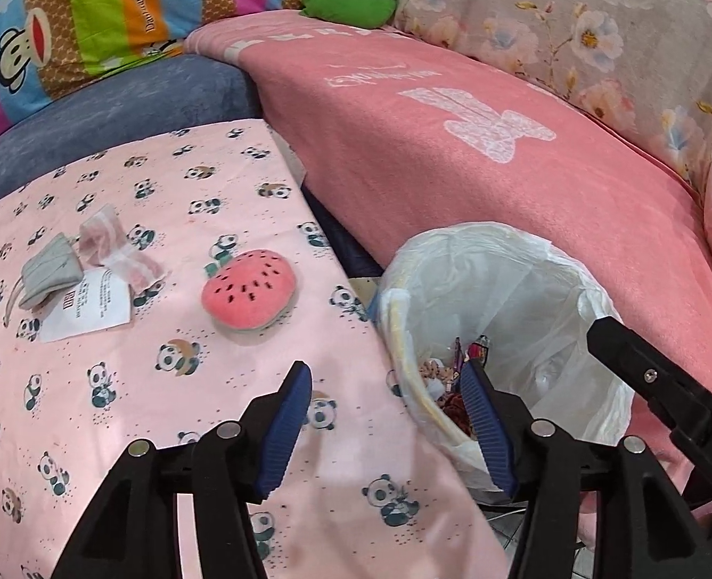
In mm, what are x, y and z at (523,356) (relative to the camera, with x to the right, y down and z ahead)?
(216, 89, 383)

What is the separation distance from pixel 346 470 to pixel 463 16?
47.02 inches

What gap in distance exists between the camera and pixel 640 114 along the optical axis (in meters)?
0.529

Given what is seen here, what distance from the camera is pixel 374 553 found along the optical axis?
0.149 metres

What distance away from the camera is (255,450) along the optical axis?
7.6 cm

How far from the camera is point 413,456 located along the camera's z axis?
7.53 inches

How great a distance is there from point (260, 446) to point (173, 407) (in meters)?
0.154

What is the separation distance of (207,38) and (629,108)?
121.2cm

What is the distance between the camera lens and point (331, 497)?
0.170m

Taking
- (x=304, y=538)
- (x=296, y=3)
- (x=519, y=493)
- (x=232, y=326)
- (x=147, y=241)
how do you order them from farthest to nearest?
1. (x=296, y=3)
2. (x=147, y=241)
3. (x=232, y=326)
4. (x=304, y=538)
5. (x=519, y=493)

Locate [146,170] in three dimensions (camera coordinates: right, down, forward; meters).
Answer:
(-0.266, -0.144, 0.330)

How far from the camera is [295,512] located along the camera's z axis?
16.2 cm

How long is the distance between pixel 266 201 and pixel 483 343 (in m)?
0.338

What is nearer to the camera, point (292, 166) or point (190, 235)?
point (190, 235)

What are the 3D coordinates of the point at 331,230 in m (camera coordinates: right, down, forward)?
(-0.048, -0.113, 0.627)

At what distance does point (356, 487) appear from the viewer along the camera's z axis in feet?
0.578

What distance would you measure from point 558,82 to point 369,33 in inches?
23.06

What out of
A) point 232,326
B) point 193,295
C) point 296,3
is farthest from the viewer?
point 296,3

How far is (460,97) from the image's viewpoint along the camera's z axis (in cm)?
50.2

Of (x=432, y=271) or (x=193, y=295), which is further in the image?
(x=432, y=271)

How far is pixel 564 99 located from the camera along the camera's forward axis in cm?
72.1

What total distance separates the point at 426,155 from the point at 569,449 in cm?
39.3

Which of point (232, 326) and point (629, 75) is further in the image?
point (629, 75)
